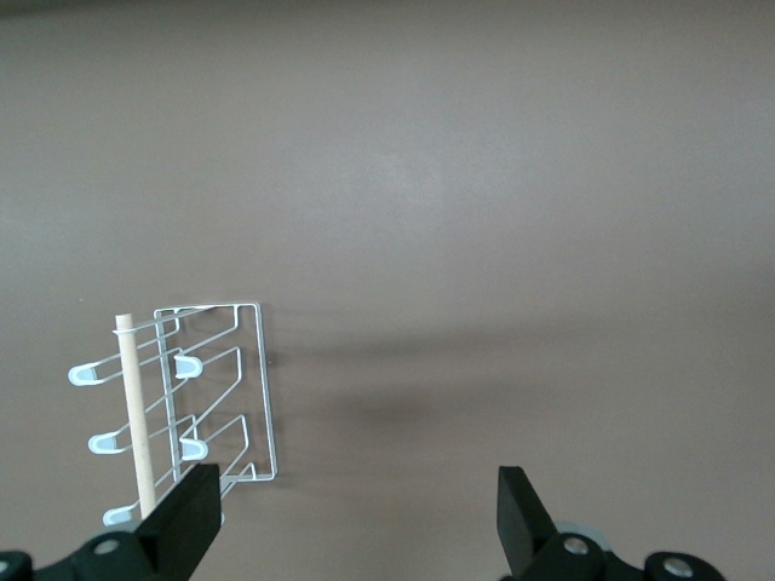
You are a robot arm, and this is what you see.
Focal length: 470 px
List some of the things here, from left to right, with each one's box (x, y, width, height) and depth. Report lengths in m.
white wire rack: [68, 303, 209, 222], 0.591 m
wooden dowel: [115, 313, 41, 206], 0.416 m

